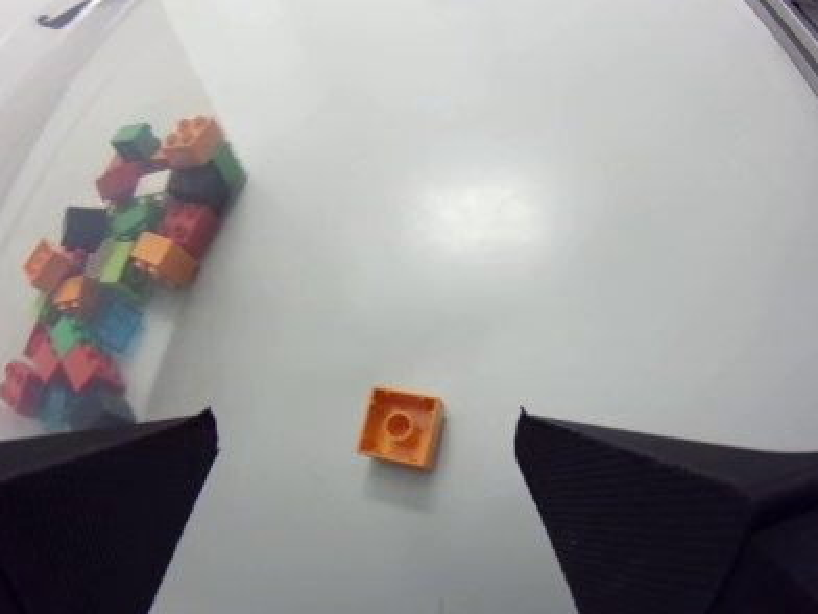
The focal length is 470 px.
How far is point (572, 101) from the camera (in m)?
0.277
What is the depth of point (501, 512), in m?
0.192
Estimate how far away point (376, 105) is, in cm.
32.5
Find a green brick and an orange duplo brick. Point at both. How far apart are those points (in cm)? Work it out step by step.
Green brick: pixel (136, 143), depth ~ 22.7 cm
Orange duplo brick: pixel (405, 414), depth ~ 20.2 cm
Offset in the image plane ~ 19.7 cm
Depth offset = 22.7 - 20.2 = 2.5 cm
Distance = sqrt(offset in the image plane**2 + depth offset**2) = sqrt(19.7**2 + 2.5**2) = 19.9 cm
